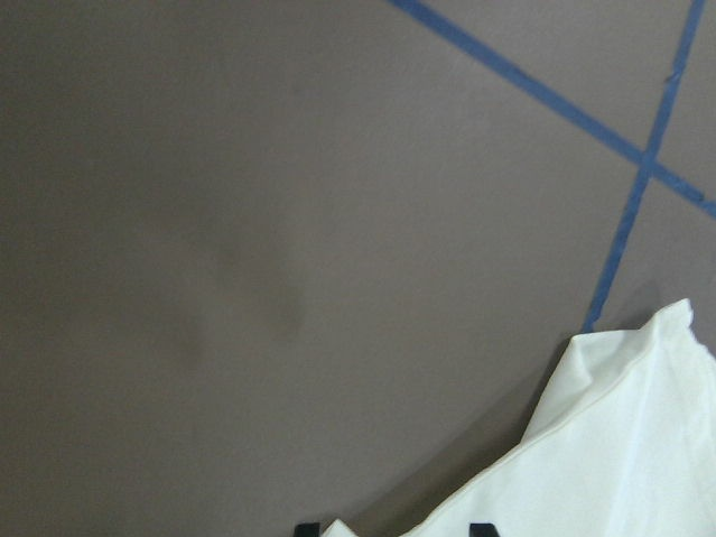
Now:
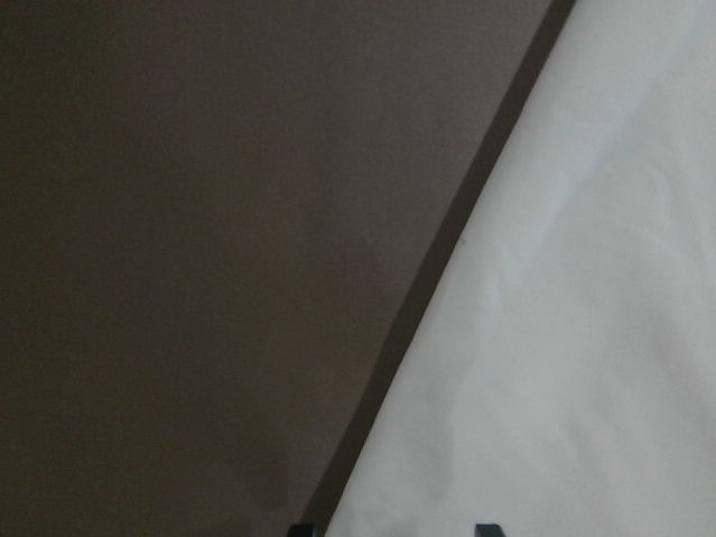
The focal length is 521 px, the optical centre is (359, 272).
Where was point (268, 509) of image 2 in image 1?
out of view
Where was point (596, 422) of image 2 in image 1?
out of view
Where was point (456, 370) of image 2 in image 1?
out of view
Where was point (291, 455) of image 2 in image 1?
out of view
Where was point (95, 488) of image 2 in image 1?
out of view
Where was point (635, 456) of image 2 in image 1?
out of view
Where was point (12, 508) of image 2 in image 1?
out of view
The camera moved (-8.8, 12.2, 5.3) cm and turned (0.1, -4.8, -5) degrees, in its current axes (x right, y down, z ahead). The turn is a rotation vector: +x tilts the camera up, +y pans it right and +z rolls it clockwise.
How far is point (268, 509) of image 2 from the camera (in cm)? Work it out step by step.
Same point in image 1: out of view, so can't triangulate
Depth ≈ 16.8 cm
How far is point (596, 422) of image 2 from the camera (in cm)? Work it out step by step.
Same point in image 1: out of view, so can't triangulate
Depth ≈ 20.1 cm
